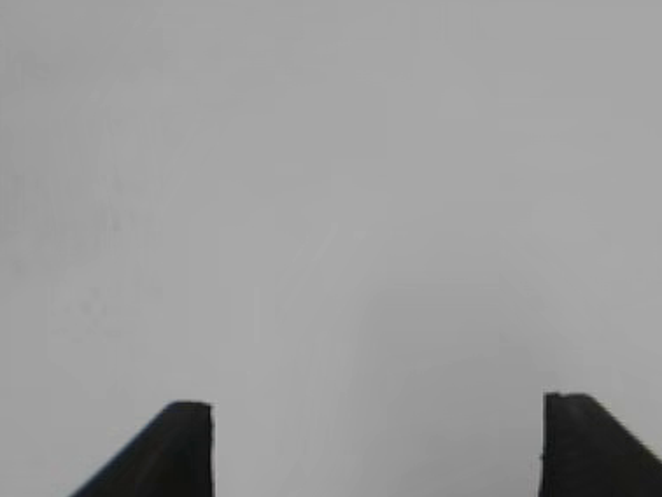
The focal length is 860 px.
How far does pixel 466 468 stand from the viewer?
361mm

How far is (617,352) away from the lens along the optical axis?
39.2 centimetres

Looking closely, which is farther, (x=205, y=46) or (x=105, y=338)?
(x=205, y=46)

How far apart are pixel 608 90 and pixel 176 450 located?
0.451 metres

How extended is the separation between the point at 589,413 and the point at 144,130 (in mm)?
413

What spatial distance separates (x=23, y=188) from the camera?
46.5cm

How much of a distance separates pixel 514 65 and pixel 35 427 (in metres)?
0.328

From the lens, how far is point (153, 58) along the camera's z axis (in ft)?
1.719

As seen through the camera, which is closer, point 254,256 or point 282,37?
point 254,256

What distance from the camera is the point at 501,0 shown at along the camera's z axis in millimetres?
548

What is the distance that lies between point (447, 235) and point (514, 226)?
0.035m

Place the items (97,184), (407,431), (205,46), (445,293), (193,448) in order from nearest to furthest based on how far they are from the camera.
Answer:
(193,448), (407,431), (445,293), (97,184), (205,46)

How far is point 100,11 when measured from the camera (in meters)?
0.551

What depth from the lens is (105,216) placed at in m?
0.452

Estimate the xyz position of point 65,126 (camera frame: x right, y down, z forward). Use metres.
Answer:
(-0.146, -0.067, 0.491)

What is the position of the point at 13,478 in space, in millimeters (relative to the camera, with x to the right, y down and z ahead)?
(-132, 96, 367)

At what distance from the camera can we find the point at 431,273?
42.3 centimetres

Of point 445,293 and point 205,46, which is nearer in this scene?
point 445,293

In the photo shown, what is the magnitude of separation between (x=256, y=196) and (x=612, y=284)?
0.188 metres

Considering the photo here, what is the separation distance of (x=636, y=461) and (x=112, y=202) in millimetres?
395

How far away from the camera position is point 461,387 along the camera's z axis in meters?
0.384

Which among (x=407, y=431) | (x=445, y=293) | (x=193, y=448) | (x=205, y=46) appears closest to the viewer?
(x=193, y=448)

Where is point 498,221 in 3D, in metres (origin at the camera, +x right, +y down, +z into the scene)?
(0.087, -0.014, 0.441)
